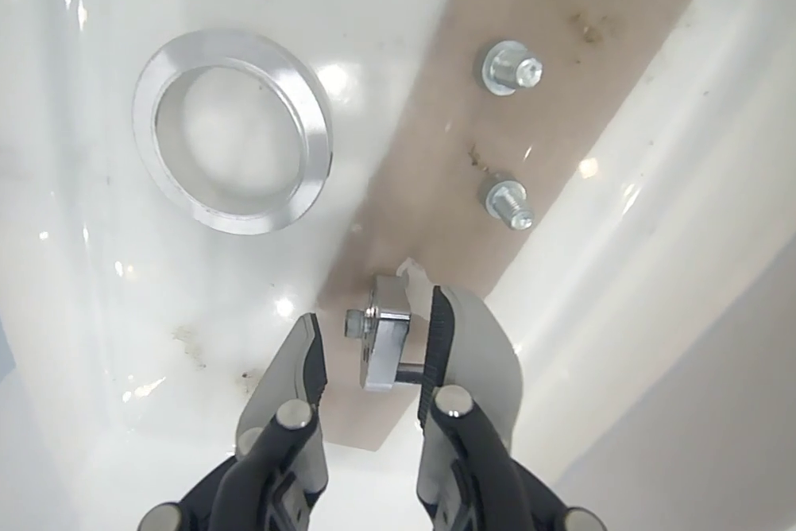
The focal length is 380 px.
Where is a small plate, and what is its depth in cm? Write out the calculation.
Position in the image: (386, 340)
Edges: (373, 286), (387, 389)
Apparent size = √((387 - 373)² + (389 - 286)²) = 104 px
True size ≈ 3.5 cm
Depth = focal length × true size / apparent size = 380 × 3.5 / 104 = 12.8 cm
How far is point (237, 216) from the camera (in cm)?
10.9
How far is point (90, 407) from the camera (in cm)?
16.6
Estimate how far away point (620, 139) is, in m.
0.116
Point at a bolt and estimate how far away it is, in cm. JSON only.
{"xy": [511, 67], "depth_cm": 9.5}
